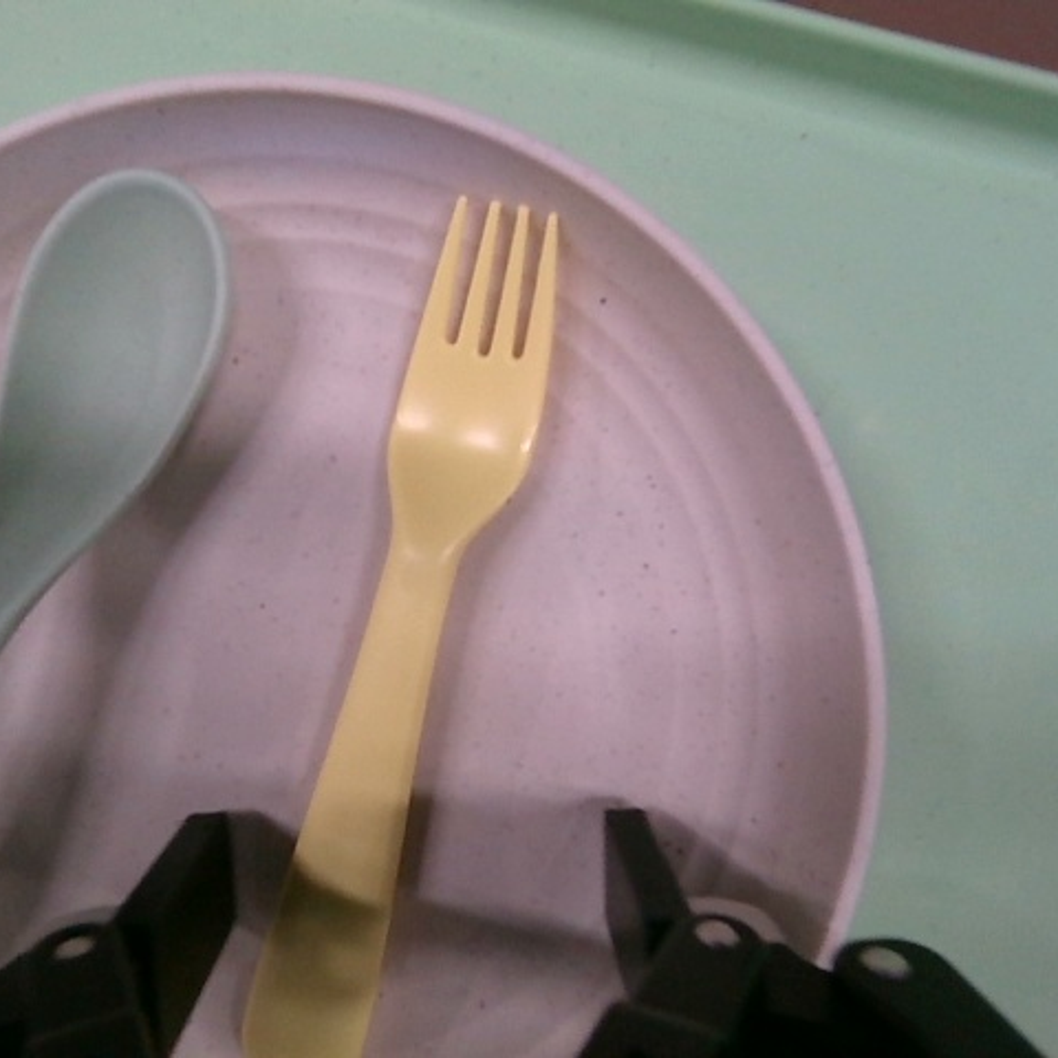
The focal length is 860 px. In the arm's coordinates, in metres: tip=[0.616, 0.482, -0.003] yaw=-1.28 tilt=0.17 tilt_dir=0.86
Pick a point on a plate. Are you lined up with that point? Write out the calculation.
Plate: pixel (688, 574)
Going straight down, the gripper lands at: (416, 842)
Offset right in the image ≈ 0.050 m
Offset up in the image ≈ 0.052 m
Image right, in the arm's axes = (cos(yaw), sin(yaw)) = (cos(-1.28), sin(-1.28)) = (0.287, -0.958)
Image up, in the arm's axes = (-sin(yaw), cos(yaw)) = (0.958, 0.287)
Move = offset right × image right + offset up × image up = 0.050 × (0.287, -0.958) + 0.052 × (0.958, 0.287) = (0.064, -0.033) m
New position = tip + move = (0.616, 0.482) + (0.064, -0.033) = (0.680, 0.449) m
Distance to move = √(0.064² + (-0.033)²) = 0.072 m
Lined up (within 0.02 m)? 0.072 ≥ 0.02, so no
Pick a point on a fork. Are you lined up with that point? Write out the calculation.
Fork: pixel (424, 596)
Going straight down, the gripper lands at: (416, 842)
Offset right in the image ≈ 0.004 m
Offset up in the image ≈ 0.049 m
Image right, in the arm's axes = (cos(yaw), sin(yaw)) = (cos(-1.28), sin(-1.28)) = (0.287, -0.958)
Image up, in the arm's axes = (-sin(yaw), cos(yaw)) = (0.958, 0.287)
Move = offset right × image right + offset up × image up = 0.004 × (0.287, -0.958) + 0.049 × (0.958, 0.287) = (0.048, 0.010) m
New position = tip + move = (0.616, 0.482) + (0.048, 0.010) = (0.664, 0.492) m
Distance to move = √(0.048² + 0.010²) = 0.049 m
Lined up (within 0.02 m)? 0.049 ≥ 0.02, so no
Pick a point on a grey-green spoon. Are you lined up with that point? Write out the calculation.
Grey-green spoon: pixel (27, 508)
Going straight down, the gripper lands at: (416, 842)
Offset right in the image ≈ -0.060 m
Offset up in the image ≈ 0.064 m
Image right, in the arm's axes = (cos(yaw), sin(yaw)) = (cos(-1.28), sin(-1.28)) = (0.287, -0.958)
Image up, in the arm's axes = (-sin(yaw), cos(yaw)) = (0.958, 0.287)
Move = offset right × image right + offset up × image up = -0.060 × (0.287, -0.958) + 0.064 × (0.958, 0.287) = (0.044, 0.076) m
New position = tip + move = (0.616, 0.482) + (0.044, 0.076) = (0.660, 0.558) m
Distance to move = √(0.044² + 0.076²) = 0.088 m
Lined up (within 0.02 m)? 0.088 ≥ 0.02, so no
